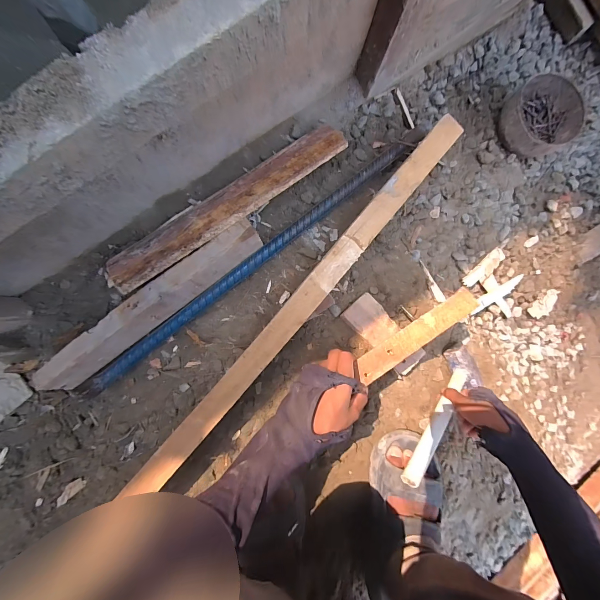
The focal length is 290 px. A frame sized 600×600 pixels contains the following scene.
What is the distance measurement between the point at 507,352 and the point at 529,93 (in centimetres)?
55.3

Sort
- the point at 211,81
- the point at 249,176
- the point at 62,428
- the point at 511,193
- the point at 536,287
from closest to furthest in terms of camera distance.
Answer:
the point at 211,81 < the point at 249,176 < the point at 62,428 < the point at 511,193 < the point at 536,287

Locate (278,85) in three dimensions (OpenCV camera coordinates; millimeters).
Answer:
(-28, -286, 385)

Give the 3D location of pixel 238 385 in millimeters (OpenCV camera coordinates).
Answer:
(-93, 130, 437)

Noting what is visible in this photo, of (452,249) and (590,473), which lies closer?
(452,249)

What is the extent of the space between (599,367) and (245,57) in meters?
1.124

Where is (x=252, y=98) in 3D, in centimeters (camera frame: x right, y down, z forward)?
(-6.2, -26.4, 37.7)

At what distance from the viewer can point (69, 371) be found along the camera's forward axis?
455mm

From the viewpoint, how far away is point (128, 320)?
1.451ft

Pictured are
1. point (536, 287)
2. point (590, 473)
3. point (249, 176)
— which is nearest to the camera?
point (249, 176)

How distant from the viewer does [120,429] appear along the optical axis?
1.692 feet

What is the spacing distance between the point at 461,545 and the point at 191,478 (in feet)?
1.854

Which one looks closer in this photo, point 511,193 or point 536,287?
point 511,193

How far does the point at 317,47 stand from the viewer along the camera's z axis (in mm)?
363

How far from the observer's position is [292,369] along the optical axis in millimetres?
501

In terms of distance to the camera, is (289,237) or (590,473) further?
(590,473)

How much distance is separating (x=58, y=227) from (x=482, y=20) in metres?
0.836

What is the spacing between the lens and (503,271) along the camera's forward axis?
2.096 ft

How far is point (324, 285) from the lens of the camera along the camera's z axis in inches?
17.38

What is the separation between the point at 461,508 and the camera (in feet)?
1.840

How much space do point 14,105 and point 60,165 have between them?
4.4 centimetres

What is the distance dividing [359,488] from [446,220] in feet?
1.774

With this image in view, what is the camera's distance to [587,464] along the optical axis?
0.890m
